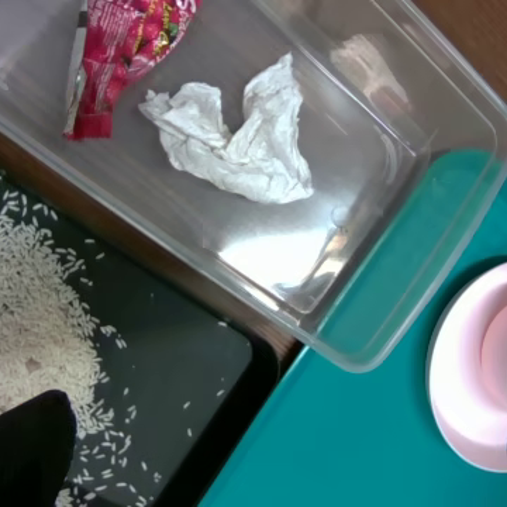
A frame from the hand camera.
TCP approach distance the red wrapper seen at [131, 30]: 237 millimetres
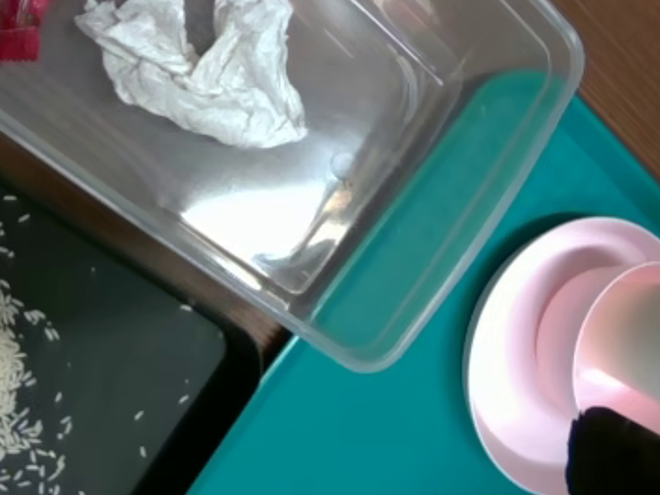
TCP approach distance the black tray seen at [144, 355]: 192 millimetres
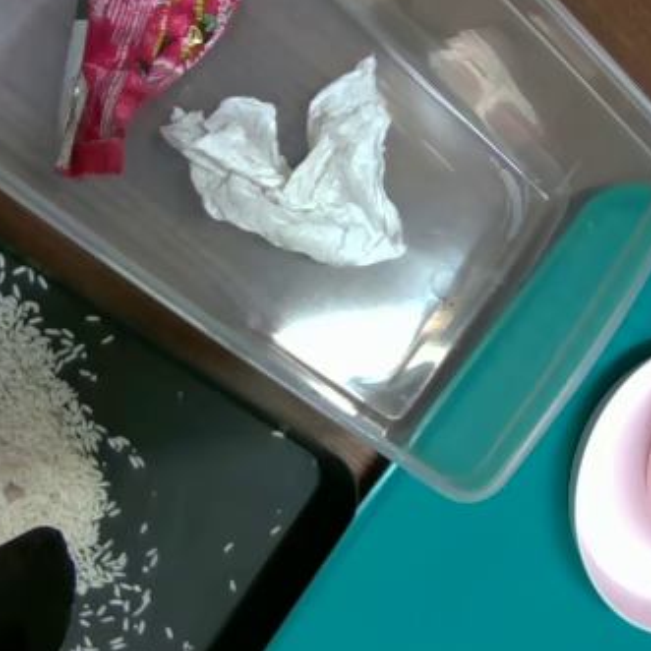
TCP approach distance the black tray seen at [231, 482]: 191 millimetres
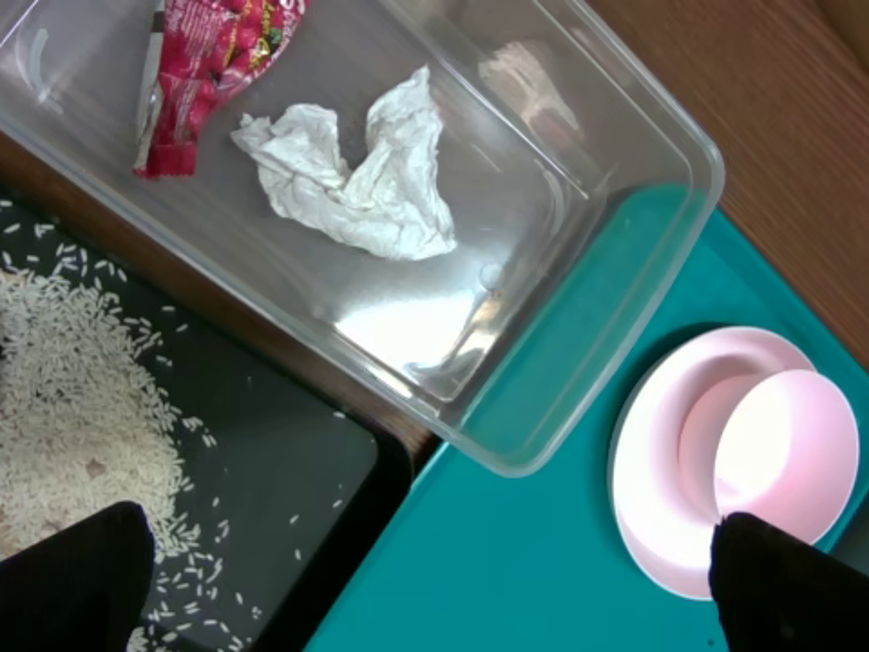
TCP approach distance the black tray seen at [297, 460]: 191 millimetres
